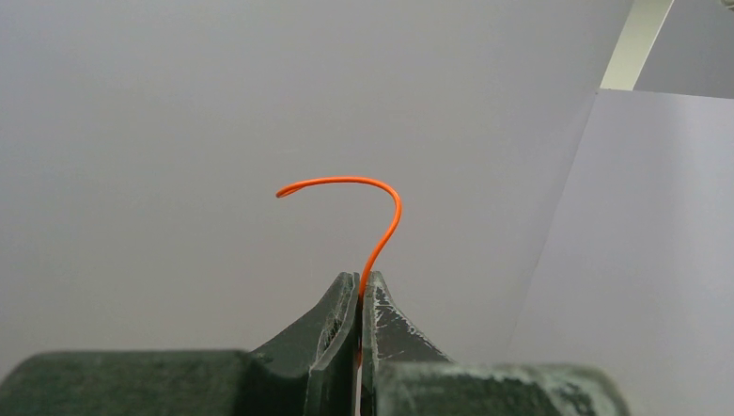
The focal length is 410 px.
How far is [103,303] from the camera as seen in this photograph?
1.765ft

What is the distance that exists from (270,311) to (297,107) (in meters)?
0.316

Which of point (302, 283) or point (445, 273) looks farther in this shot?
point (445, 273)

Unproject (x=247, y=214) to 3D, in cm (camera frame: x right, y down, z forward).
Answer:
(-16.9, 0.9, 58.2)

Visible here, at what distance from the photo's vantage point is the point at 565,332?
2.683ft

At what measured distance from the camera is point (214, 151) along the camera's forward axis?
0.539 m

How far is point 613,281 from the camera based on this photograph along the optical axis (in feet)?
2.452

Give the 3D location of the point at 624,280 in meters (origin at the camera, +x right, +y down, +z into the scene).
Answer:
(0.482, 0.136, 0.729)

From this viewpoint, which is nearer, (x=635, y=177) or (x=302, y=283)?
(x=302, y=283)

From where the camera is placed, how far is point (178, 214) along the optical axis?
54.4cm

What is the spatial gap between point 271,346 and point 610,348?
844mm

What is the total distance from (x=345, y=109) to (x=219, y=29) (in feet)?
0.631

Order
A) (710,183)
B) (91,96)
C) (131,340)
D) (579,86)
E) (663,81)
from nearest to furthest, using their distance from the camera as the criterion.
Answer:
(91,96), (131,340), (710,183), (579,86), (663,81)

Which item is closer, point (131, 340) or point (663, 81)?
point (131, 340)

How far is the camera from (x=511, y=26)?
0.680 meters

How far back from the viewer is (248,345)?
64.4 cm

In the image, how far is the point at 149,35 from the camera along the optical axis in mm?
476

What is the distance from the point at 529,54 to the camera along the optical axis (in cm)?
71.3

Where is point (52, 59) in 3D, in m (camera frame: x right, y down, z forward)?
(-0.339, -0.159, 0.448)

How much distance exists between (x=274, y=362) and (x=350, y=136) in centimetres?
56.1

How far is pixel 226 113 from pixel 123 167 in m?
0.139

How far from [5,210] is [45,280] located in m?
0.095

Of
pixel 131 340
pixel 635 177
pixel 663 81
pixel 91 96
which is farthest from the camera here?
pixel 663 81
